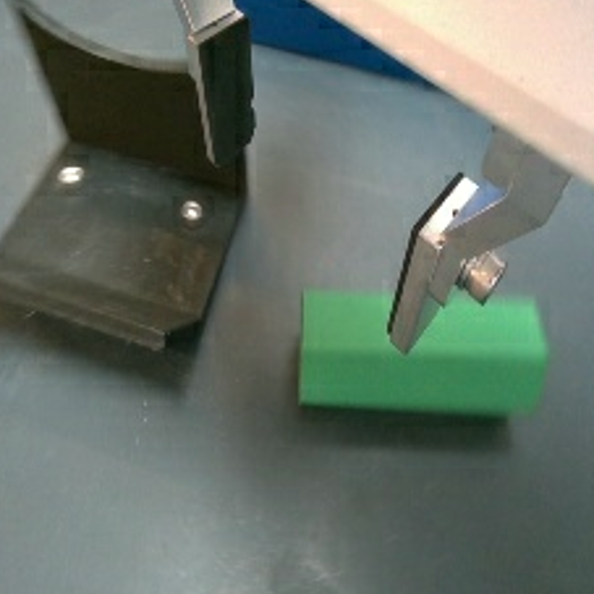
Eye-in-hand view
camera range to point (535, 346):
16.6 cm
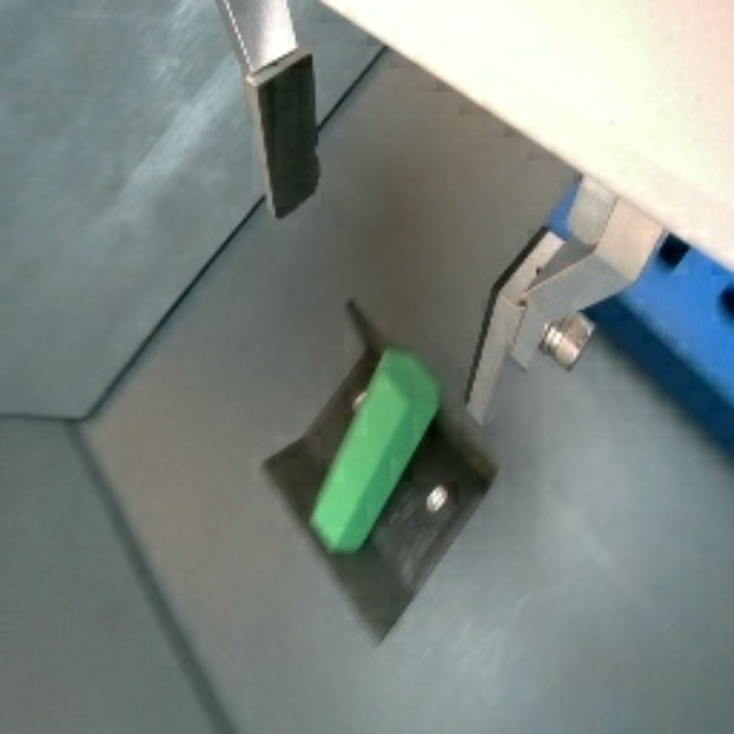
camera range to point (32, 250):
35.9 cm
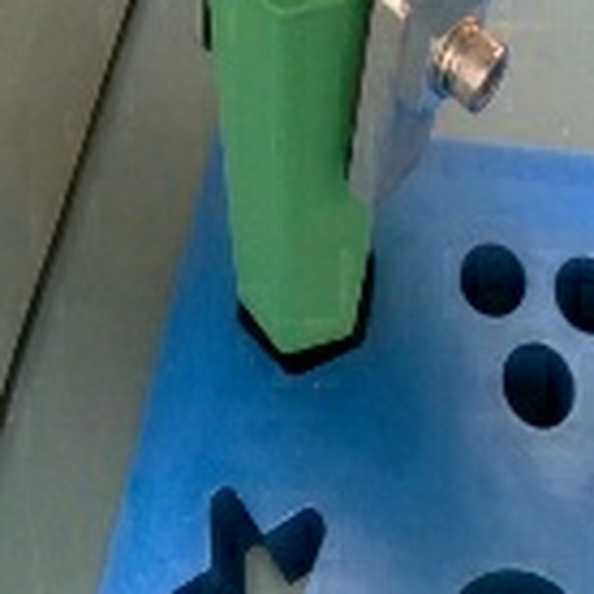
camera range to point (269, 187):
14.7 cm
